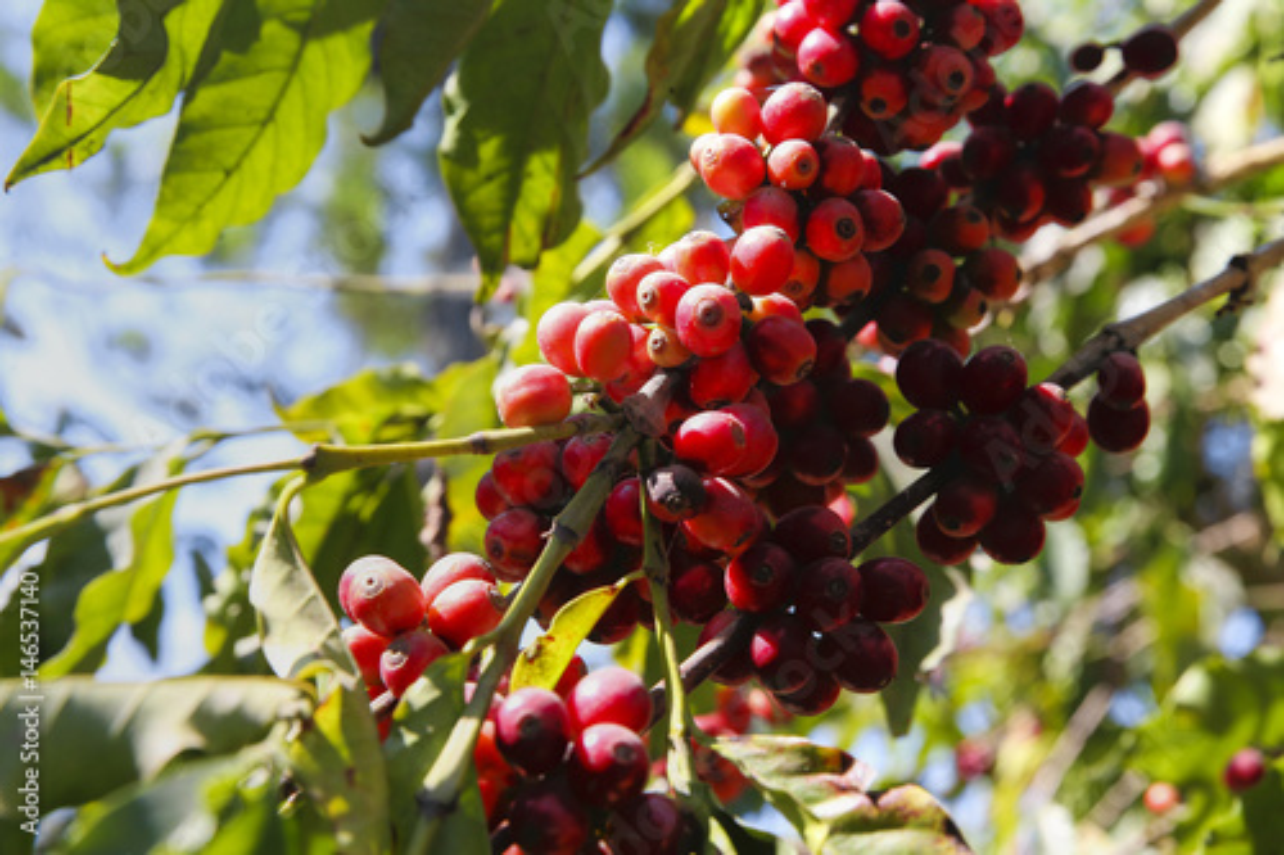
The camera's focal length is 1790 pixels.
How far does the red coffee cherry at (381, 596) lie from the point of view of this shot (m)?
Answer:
0.294 m
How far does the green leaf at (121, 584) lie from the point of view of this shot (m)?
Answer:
0.402 m
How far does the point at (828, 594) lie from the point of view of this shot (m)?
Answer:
0.296 m
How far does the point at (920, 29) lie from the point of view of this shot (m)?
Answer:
0.362 m
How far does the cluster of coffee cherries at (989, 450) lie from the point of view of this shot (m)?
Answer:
0.318 m
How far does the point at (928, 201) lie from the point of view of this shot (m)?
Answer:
0.361 m
